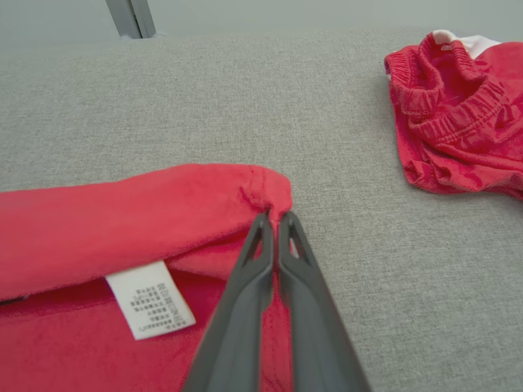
the label width (real) - 0.023m
real distance the shorts to the label - 0.217m
camera range to the label - 0.114m
farther from camera (the cushion vs the shorts) - the cushion
